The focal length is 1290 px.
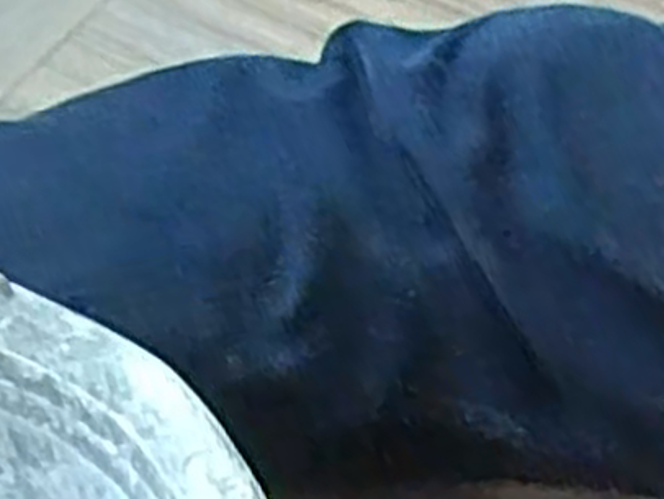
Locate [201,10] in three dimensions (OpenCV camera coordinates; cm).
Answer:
(-7.0, -12.8, 68.2)

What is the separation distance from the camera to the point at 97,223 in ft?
1.493

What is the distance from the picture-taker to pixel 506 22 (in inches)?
16.54

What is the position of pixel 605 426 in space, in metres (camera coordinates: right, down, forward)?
(0.086, 0.055, 0.408)

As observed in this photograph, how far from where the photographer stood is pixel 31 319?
1.234 feet

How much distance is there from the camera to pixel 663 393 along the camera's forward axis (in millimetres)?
394

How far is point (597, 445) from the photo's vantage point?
41.4cm

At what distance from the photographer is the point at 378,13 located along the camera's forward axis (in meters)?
0.710

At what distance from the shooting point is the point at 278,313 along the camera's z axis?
426mm

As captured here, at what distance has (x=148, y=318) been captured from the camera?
0.449 m

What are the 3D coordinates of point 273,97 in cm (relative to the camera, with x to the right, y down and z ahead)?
(-1.9, -5.1, 42.8)

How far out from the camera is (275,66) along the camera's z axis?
45.4 centimetres

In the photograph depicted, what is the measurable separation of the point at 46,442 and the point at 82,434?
0.019 meters
